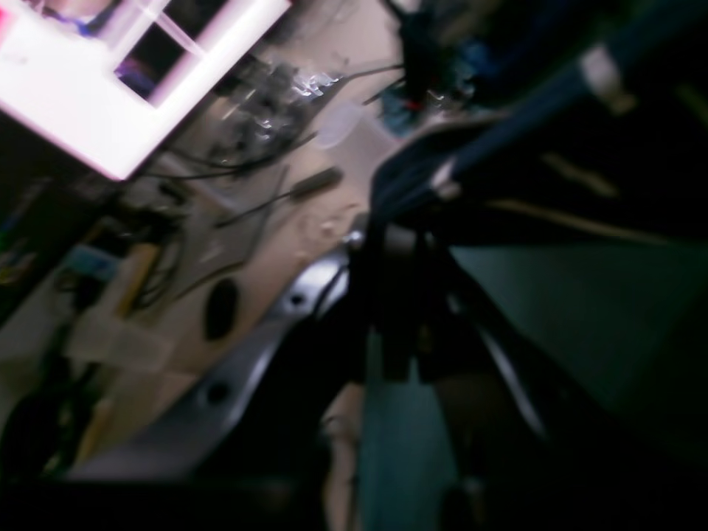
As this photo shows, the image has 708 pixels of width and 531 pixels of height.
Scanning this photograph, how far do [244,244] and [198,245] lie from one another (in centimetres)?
21.4

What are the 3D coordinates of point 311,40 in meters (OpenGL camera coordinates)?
(-0.099, 0.542, -0.983)

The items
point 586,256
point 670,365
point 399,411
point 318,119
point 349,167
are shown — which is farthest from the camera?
point 318,119

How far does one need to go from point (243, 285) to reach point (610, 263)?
534 mm

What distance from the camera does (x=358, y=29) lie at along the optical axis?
0.802 m

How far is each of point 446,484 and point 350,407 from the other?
0.124 meters

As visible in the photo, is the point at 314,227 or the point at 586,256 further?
the point at 314,227

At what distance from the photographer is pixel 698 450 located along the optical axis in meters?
0.192

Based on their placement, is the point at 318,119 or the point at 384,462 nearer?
the point at 384,462

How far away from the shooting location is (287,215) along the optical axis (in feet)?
2.156

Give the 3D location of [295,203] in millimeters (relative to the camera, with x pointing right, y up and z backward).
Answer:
(-92, 99, -658)

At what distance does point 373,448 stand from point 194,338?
45.5 centimetres

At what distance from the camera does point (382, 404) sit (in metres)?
0.354

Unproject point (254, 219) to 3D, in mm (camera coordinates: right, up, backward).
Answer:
(-177, 83, -748)

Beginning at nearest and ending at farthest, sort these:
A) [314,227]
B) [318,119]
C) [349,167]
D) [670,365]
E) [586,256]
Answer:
[670,365] < [586,256] < [349,167] < [314,227] < [318,119]

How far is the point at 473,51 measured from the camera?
466 millimetres

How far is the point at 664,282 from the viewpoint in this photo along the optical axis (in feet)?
0.776

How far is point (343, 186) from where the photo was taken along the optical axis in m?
0.574

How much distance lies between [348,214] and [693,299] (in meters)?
0.385

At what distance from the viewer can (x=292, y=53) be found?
1.000m

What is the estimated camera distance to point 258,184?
2.677 ft

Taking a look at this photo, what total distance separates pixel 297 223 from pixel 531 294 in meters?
0.405

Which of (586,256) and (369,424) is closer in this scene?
(586,256)
